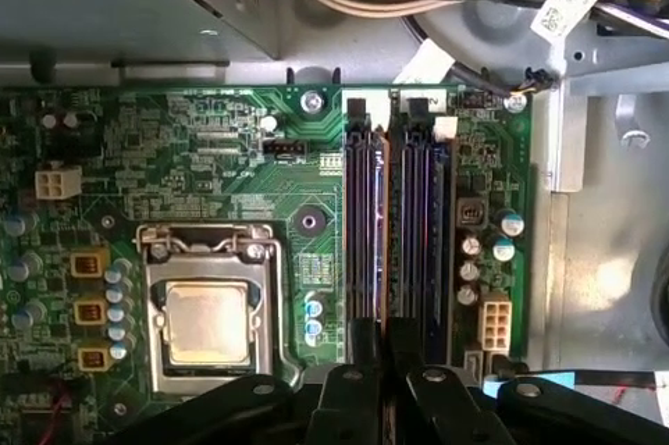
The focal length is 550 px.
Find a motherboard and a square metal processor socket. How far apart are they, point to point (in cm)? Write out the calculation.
Motherboard: pixel (111, 252), depth ≈ 20.5 cm
Square metal processor socket: pixel (207, 319), depth ≈ 20.3 cm
Gap across the image ≈ 4.4 cm
Depth gap = 20.5 - 20.3 = 0.2 cm
Total distance = √(gap across the image² + depth gap²) = √(4.4² + 0.2²) = 4.4 cm
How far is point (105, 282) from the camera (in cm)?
20.3
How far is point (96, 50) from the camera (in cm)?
17.5
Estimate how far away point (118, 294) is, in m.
0.199
